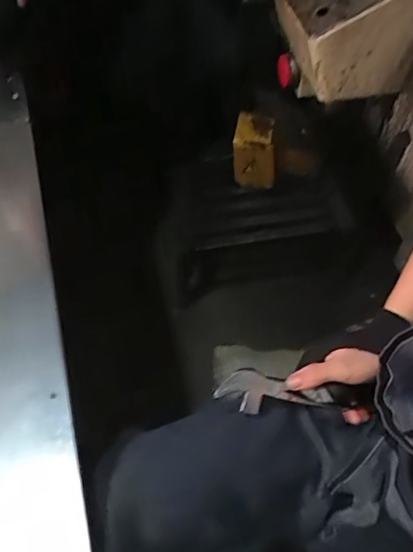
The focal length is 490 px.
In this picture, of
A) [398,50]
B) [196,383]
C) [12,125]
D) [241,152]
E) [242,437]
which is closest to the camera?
[242,437]

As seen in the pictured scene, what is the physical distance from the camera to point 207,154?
1647 millimetres

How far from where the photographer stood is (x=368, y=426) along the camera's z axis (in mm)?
509

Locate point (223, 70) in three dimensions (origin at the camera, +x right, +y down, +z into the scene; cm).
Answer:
(5.1, -60.6, 148.3)

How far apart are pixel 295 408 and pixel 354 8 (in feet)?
2.124

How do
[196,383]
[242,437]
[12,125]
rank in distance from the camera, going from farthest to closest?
[196,383] → [12,125] → [242,437]

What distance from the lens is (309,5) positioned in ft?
2.820

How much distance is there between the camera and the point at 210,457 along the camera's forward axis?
0.468 metres

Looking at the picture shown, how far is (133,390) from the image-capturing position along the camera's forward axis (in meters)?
1.336

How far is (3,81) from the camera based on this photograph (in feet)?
2.977

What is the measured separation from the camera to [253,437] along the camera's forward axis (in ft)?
1.584

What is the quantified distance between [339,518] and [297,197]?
96.3cm

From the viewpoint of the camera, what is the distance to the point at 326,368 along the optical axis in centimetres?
48.2

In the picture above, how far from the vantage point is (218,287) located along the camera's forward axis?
54.11 inches

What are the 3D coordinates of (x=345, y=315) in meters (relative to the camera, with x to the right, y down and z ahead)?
(0.411, 0.116, 1.435)

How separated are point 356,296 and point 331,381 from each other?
993 mm

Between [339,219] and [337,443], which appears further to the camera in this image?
[339,219]

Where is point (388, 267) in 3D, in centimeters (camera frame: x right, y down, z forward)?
(52.5, -2.3, 140.6)

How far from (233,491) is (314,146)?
3.434ft

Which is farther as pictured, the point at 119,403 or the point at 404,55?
the point at 119,403

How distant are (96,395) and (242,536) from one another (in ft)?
2.926

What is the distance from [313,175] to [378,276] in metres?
0.350

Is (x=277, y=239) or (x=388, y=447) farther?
(x=277, y=239)
